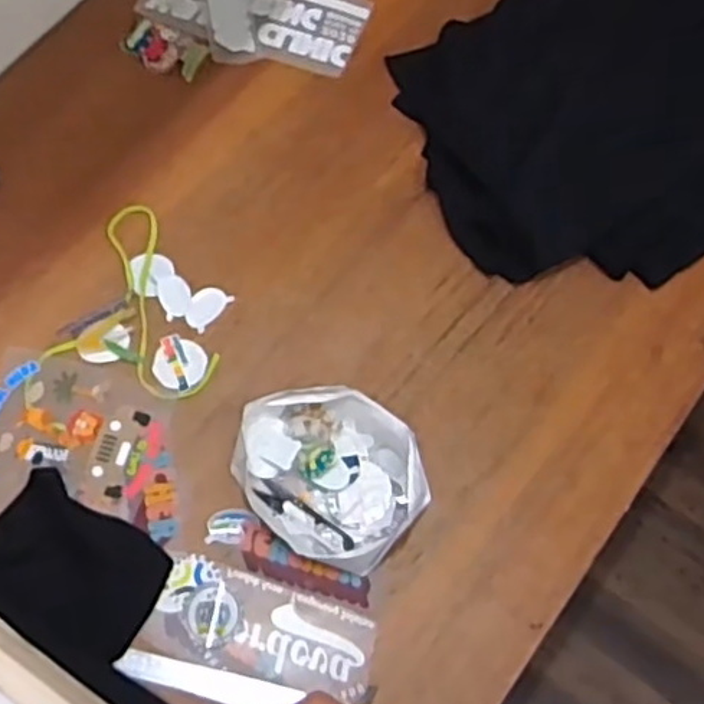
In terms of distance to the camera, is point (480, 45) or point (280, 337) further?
point (480, 45)

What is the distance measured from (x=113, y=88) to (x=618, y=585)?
4.138 ft

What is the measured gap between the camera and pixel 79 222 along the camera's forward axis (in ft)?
3.283

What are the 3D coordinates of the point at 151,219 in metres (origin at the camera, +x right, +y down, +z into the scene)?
(-0.233, -0.149, 1.007)

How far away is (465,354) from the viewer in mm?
951

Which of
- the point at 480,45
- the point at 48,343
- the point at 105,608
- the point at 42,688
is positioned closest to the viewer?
the point at 42,688

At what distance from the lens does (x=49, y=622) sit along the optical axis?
775mm

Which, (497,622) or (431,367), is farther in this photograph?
(431,367)

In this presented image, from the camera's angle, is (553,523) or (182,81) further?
(182,81)

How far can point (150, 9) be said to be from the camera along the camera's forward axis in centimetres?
115.0

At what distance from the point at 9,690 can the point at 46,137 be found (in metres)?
0.680

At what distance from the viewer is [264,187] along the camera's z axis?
103.7 cm

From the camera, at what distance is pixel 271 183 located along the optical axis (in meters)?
1.041

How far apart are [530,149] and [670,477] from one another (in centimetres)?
98.2

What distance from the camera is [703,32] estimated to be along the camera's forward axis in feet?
3.463

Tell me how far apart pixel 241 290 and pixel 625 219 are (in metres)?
0.446

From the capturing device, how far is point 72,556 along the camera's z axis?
0.820 m

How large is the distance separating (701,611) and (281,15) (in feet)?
4.278

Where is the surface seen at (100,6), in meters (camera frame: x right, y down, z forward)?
(-0.322, -0.431, 1.144)

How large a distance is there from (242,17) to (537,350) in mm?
579

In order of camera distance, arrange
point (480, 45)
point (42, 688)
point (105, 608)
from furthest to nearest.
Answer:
point (480, 45), point (105, 608), point (42, 688)

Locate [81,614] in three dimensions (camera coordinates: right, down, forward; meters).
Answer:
(-0.265, 0.256, 0.788)

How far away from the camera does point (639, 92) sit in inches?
41.27
